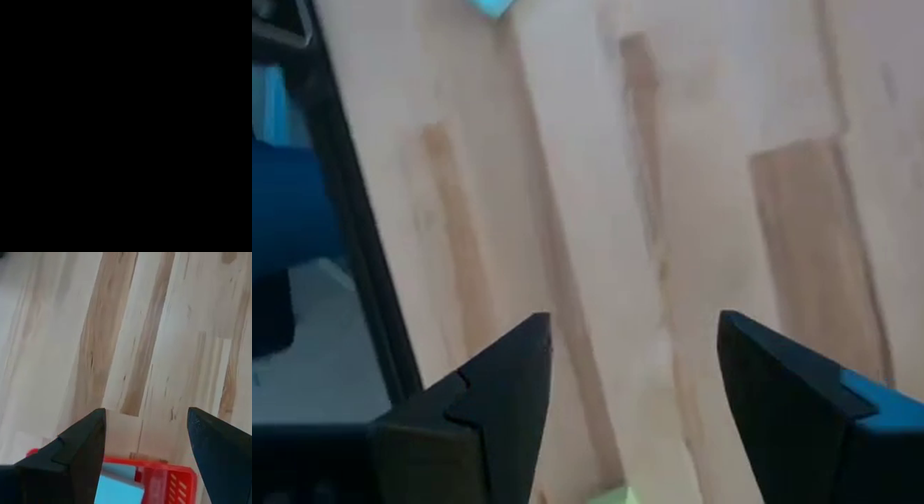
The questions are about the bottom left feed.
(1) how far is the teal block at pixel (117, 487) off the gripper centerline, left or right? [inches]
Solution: 0.9 in to the left
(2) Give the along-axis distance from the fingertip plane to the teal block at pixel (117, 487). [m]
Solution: 0.076 m
